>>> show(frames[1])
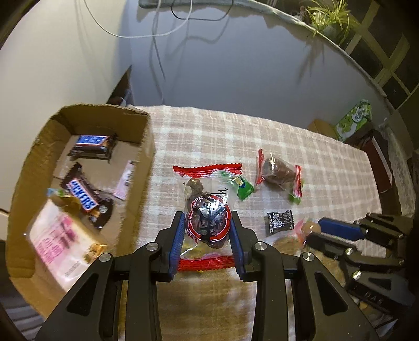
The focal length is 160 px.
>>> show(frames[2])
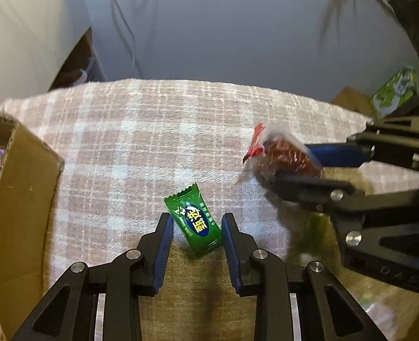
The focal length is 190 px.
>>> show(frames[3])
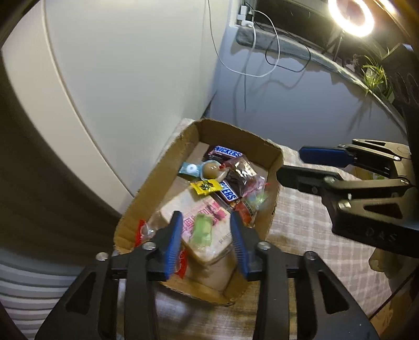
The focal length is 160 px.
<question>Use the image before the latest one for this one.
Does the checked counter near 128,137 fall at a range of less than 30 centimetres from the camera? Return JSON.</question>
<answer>{"answer": true}</answer>
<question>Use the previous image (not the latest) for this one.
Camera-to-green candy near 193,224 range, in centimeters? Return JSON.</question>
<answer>{"answer_cm": 12.1}</answer>
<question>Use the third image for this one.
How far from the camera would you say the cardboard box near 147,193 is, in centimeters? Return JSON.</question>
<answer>{"answer_cm": 21.6}</answer>
